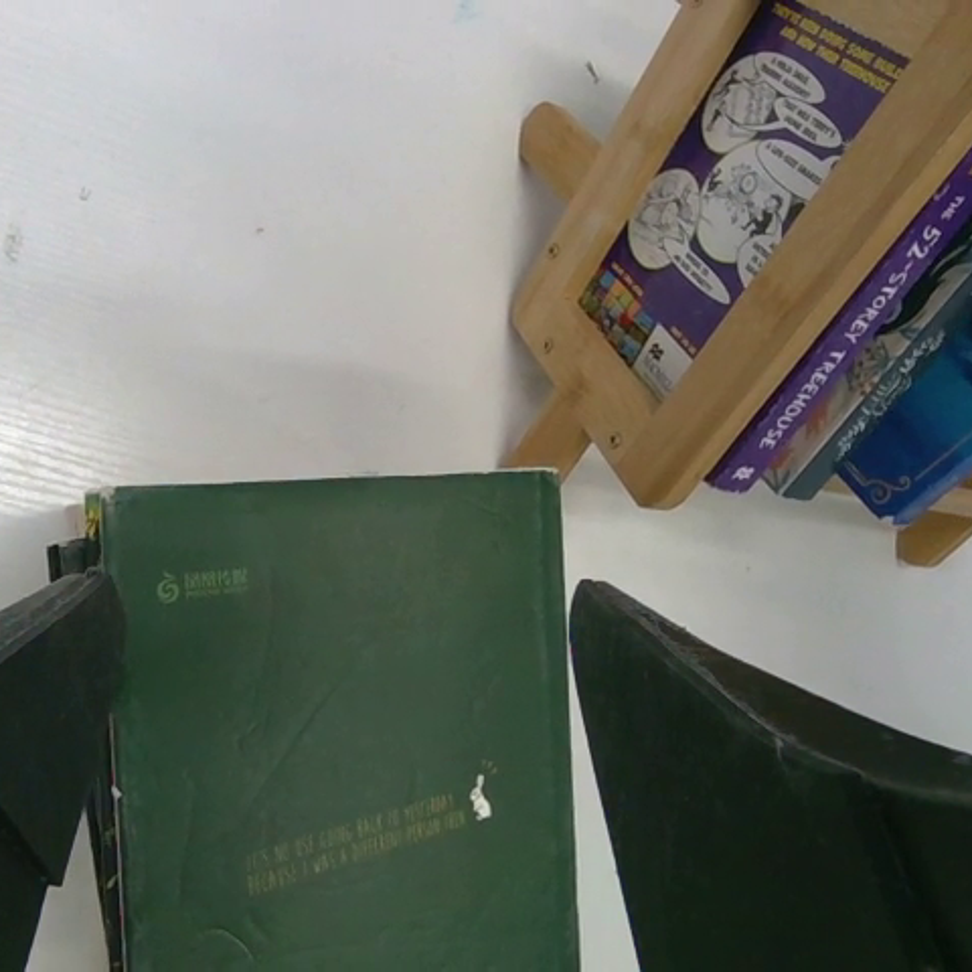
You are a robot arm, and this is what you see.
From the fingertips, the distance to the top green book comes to 10.6 cm.
